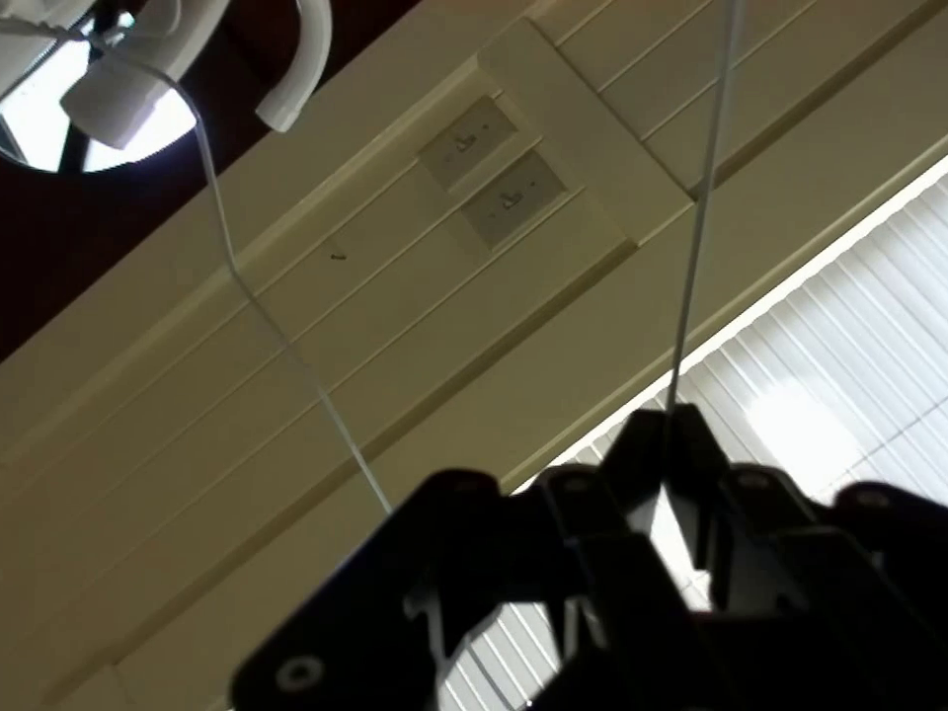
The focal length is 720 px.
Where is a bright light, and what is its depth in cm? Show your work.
Position in the image: (798, 428)
Opposite edges: (775, 456), (828, 411)
Apparent span = sqrt((828 - 775)^2 + (456 - 411)^2) = 70 px
Actual span: about 7.2 cm
Depth = focal length * actual span / apparent span = 720 * 7.2 / 70 = 74.1 cm
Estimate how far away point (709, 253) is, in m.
0.784
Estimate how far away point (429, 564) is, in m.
0.102
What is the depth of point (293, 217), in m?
0.932
